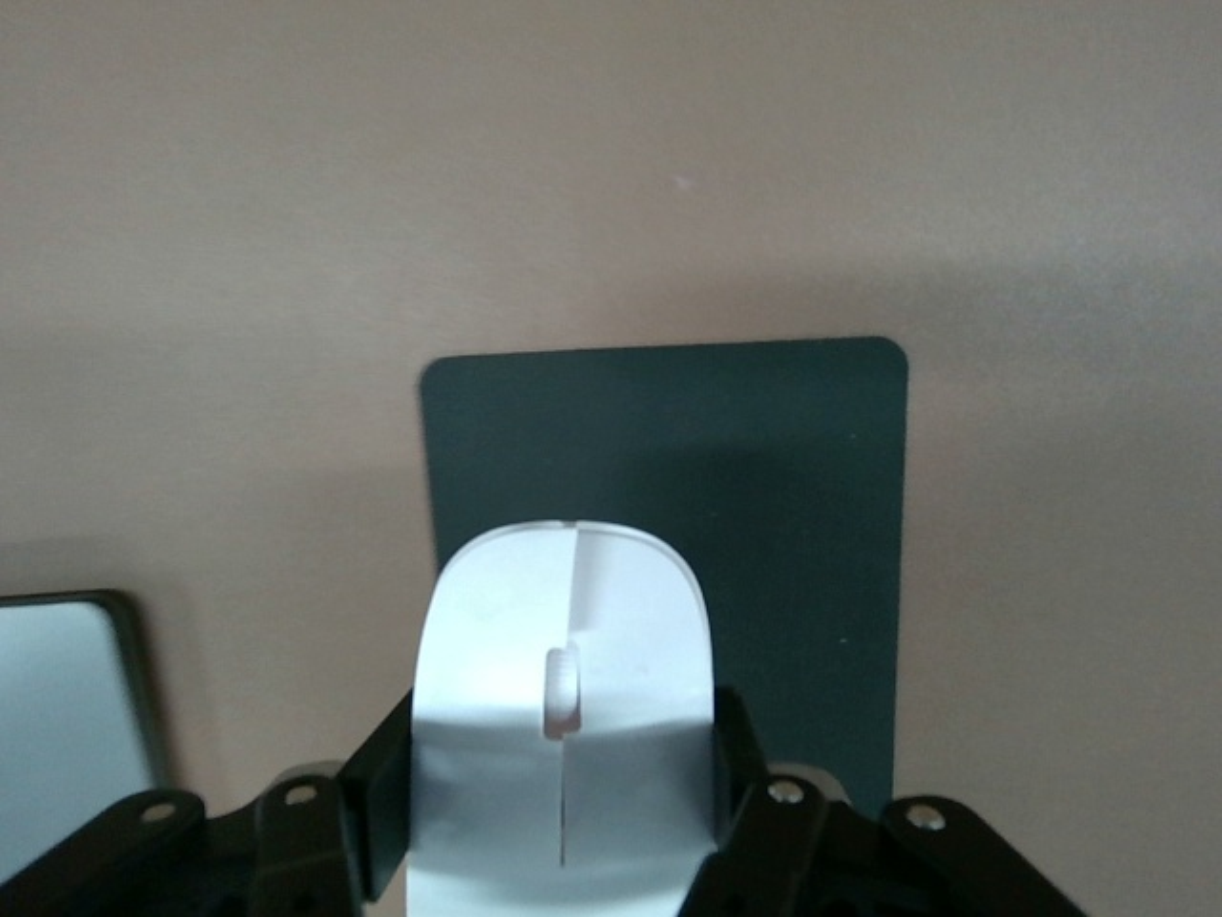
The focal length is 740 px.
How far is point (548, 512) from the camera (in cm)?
25.8
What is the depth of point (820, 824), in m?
0.107
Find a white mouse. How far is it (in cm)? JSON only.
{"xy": [562, 702], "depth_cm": 13.4}
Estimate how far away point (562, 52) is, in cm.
22.9
